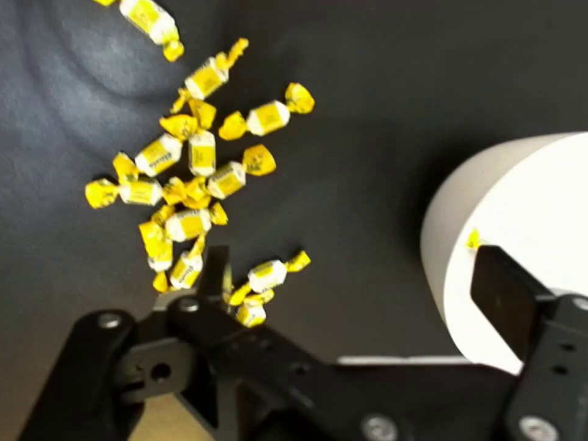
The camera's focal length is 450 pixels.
With the point at (95,395) set to zero depth, the point at (20,71) sits at 14.7 cm.
Measured from the camera, the white bowl at (443,227) is 27.4 cm away.
The point at (395,183) has a depth from the camera of 31.6 cm.
From where the picture was taken, the point at (114,286) is about 28.9 cm away.
In the real scene, the point at (135,259) and the white bowl at (443,227) are separated by 19.3 cm, point to point.
